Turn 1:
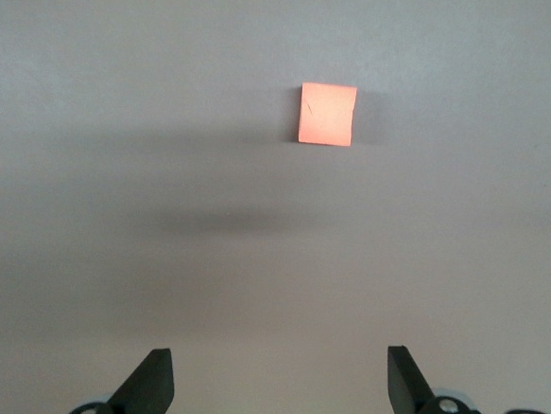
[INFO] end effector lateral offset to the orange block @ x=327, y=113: 0.039 metres to the right
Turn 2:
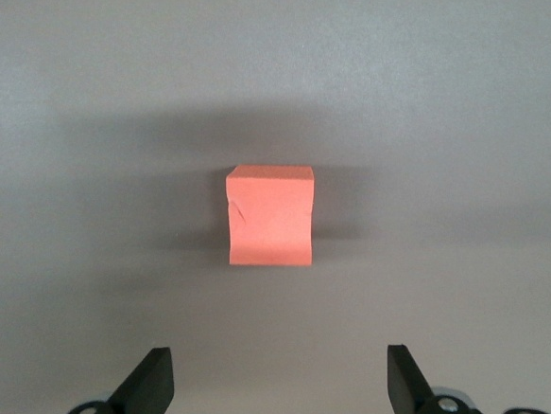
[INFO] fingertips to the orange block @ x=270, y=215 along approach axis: 0.109 metres
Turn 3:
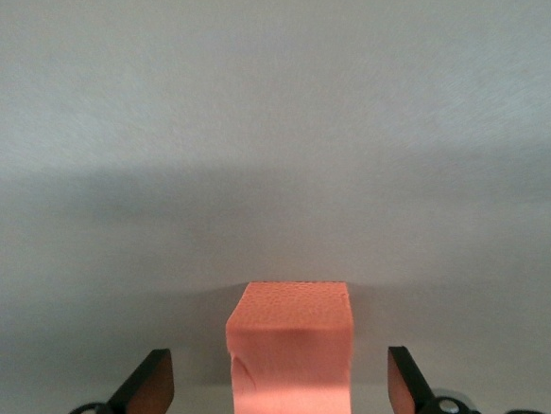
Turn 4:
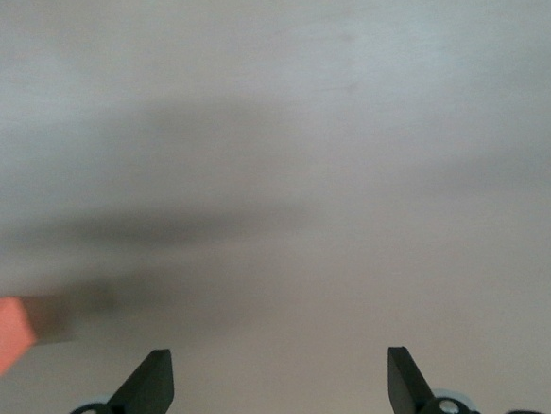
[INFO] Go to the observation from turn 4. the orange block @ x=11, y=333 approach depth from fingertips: 0.248 metres
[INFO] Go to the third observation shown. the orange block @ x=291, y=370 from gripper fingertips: 0.010 metres
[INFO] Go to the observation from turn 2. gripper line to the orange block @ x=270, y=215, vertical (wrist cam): 0.050 metres up
